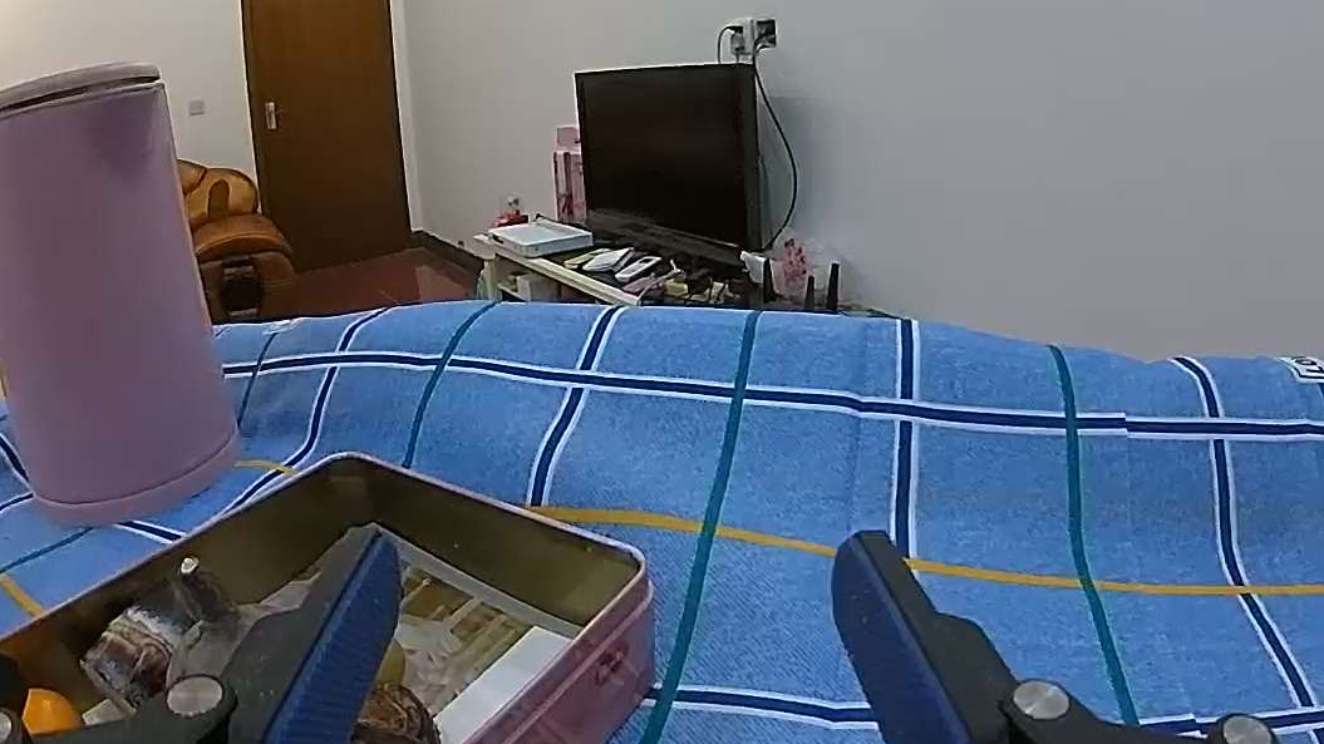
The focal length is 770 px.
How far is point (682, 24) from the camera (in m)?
2.013
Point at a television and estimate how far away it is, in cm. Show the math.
Location: (669, 134)
Edges: (665, 67), (675, 253)
Apparent size = √((675 − 665)² + (253 − 67)²) = 186 px
Real size ≈ 48.9 cm
Depth = focal length × real size ÷ apparent size = 770 × 48.9 ÷ 186 = 202.4 cm
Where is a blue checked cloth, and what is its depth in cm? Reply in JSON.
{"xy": [1185, 542], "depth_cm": 25.0}
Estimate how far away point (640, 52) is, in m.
2.205
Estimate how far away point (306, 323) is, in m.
0.475
